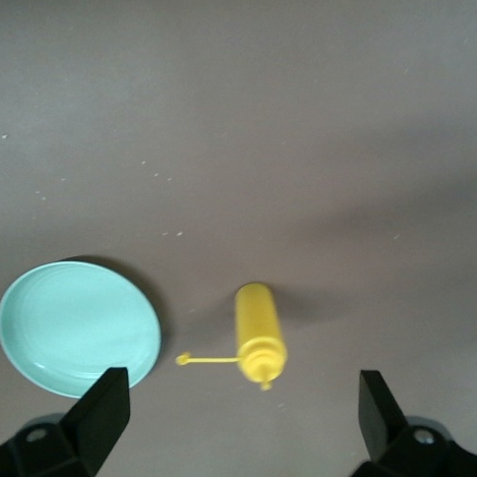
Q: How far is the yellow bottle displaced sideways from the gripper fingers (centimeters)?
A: right by 0.1
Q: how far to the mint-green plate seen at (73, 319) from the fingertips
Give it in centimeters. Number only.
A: 43.3
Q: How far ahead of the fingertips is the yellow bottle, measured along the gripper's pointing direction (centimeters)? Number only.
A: 20.6
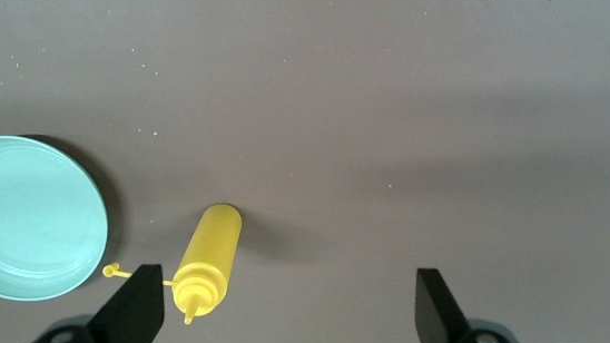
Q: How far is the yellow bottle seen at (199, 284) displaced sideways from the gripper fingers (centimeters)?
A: left by 9.1
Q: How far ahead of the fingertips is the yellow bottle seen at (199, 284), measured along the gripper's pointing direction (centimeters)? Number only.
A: 18.9
